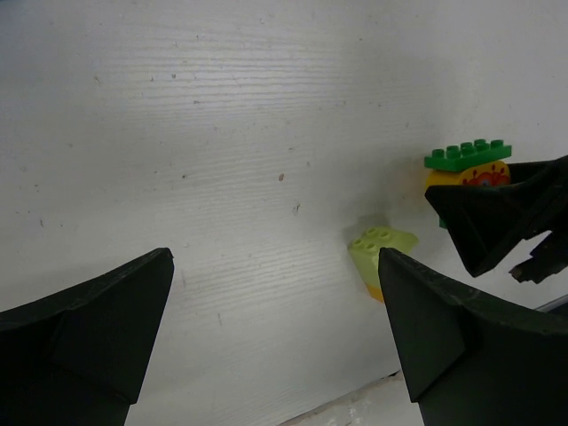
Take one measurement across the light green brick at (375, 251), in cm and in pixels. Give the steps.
True span: about 4.6 cm
Edge pixels: (358, 272), (394, 230)
Span in the image = sqrt((394 - 358)^2 + (272 - 230)^2) = 55 px
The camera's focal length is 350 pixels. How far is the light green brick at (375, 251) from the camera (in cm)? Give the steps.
Distance = focal length * true span / span in the image = 350 * 4.6 / 55 = 29.3 cm
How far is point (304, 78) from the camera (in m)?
0.255
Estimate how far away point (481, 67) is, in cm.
33.4
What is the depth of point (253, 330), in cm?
26.5
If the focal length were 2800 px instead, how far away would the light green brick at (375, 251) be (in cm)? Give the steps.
Distance = focal length * true span / span in the image = 2800 * 4.6 / 55 = 234.2 cm
